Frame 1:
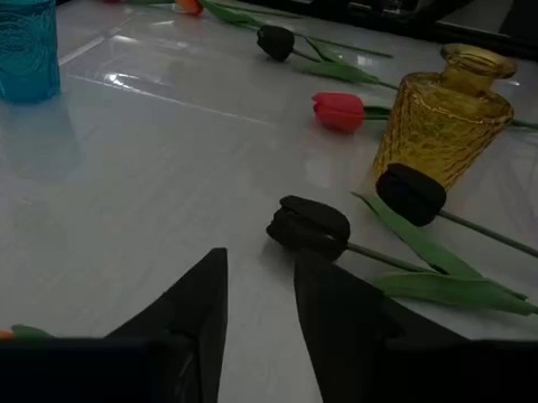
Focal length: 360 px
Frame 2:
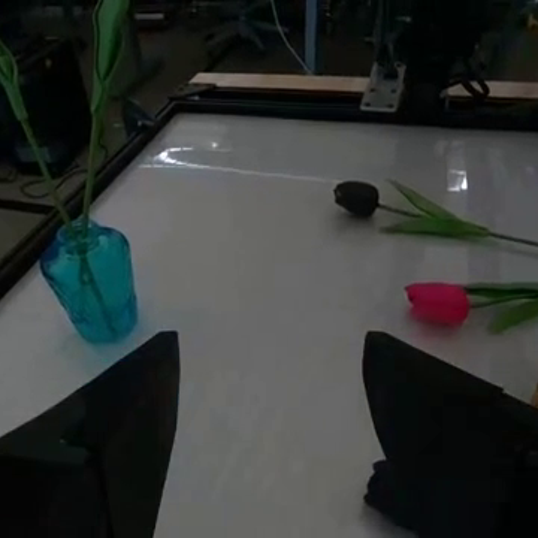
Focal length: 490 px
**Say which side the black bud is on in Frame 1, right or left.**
right

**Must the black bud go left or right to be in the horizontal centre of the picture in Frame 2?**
left

